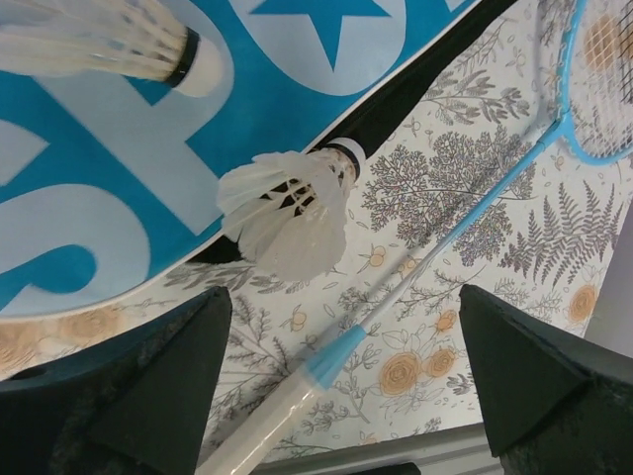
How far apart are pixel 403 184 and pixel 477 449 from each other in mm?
281

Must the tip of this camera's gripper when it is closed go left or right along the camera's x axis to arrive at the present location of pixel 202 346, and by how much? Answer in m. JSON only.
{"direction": "left", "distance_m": 0.042}

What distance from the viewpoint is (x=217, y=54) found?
0.192 meters

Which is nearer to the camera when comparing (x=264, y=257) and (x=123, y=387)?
(x=123, y=387)

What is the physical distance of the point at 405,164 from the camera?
0.281 m

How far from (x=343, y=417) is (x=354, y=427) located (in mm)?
16

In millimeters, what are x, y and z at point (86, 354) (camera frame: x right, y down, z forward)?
(-47, 24, 91)

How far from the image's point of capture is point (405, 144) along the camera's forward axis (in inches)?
10.90

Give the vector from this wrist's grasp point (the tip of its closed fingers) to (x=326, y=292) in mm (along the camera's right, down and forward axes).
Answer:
(-2, 17, 137)

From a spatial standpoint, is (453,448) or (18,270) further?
(453,448)

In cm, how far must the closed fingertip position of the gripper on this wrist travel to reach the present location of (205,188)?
10.3

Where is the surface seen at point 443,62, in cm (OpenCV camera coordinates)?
(7.9, -10.8, 26.1)

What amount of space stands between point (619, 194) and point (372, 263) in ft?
0.876

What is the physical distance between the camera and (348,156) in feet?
0.740

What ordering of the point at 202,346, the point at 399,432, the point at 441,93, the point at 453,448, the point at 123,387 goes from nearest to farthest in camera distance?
the point at 123,387 → the point at 202,346 → the point at 441,93 → the point at 399,432 → the point at 453,448

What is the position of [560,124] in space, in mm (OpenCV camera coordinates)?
(175, -81, 294)

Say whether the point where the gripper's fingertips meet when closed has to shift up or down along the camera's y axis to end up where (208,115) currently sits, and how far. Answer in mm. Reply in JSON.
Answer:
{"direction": "up", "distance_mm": 79}

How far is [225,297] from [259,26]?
0.453 feet

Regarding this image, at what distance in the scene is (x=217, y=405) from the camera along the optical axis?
27.9 centimetres

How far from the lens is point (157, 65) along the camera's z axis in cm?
17.4

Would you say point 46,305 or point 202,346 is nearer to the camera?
point 202,346

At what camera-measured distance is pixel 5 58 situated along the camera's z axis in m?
0.149

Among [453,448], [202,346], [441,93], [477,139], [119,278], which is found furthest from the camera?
[453,448]

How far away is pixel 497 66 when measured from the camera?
0.287m

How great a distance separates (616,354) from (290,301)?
0.690ft

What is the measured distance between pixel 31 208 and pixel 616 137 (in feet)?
1.373

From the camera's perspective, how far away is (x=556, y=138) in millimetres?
297
